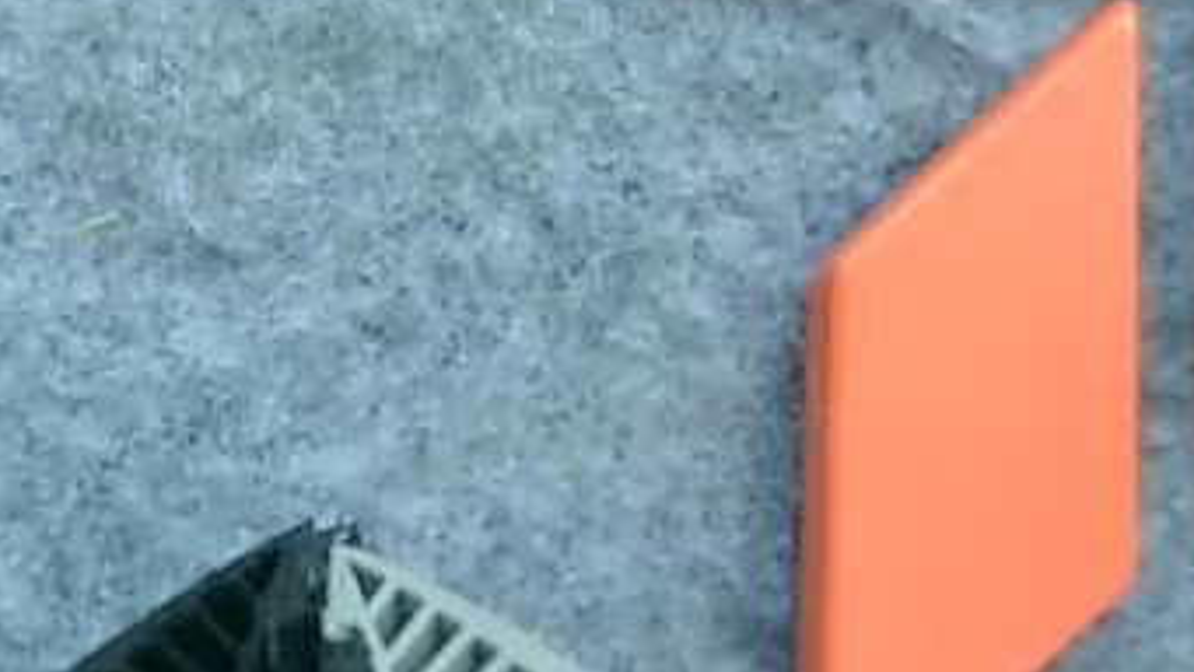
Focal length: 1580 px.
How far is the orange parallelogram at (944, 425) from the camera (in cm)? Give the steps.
Physical span ≈ 2.6 cm
Edges: (806, 421), (1139, 432)
Span in pixels = √((1139 - 806)² + (432 - 421)²) = 333 px
Distance from the camera = focal length · physical span / span in pixels = 1580 · 2.6 / 333 = 12.3 cm
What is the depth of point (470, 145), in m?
0.137
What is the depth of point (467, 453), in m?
0.135
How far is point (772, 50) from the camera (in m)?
0.138
